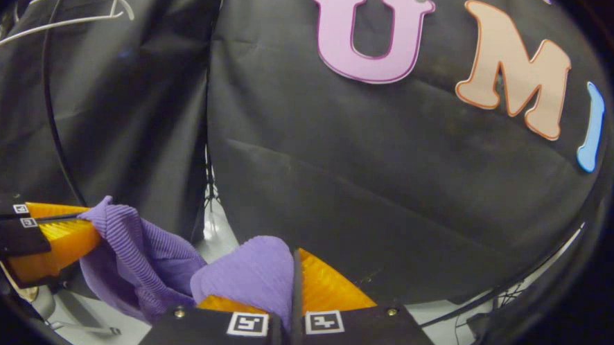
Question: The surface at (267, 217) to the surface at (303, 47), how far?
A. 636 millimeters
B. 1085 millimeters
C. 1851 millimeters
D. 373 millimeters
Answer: A

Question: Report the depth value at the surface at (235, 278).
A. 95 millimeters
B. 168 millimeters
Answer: A

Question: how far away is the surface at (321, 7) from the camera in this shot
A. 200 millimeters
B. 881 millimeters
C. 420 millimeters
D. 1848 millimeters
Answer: C

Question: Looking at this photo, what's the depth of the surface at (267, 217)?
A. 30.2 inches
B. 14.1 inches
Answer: A

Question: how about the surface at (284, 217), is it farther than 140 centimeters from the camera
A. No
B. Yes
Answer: A

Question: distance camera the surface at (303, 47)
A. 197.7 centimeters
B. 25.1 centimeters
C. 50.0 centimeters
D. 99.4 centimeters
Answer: C

